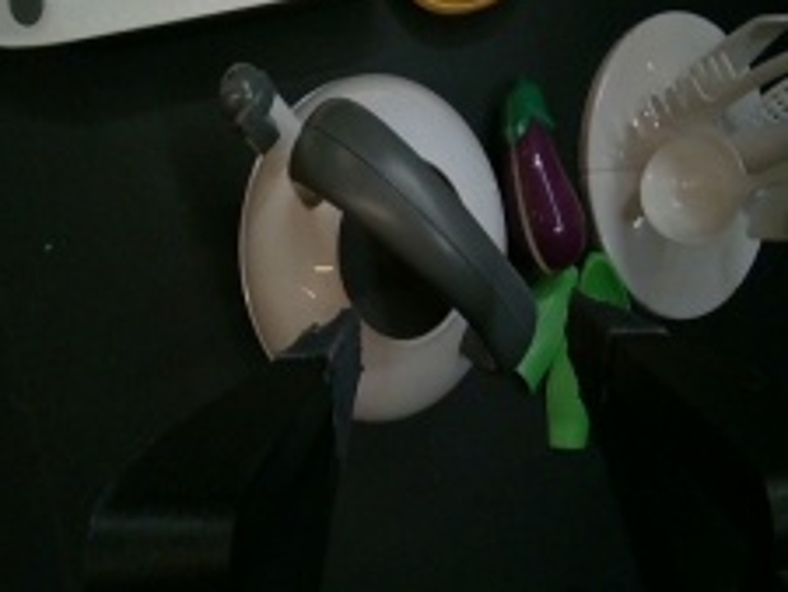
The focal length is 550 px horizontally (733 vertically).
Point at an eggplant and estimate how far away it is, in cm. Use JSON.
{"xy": [544, 215], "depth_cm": 29.3}
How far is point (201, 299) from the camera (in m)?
0.274
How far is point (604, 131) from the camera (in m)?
0.342
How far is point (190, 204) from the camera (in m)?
0.273
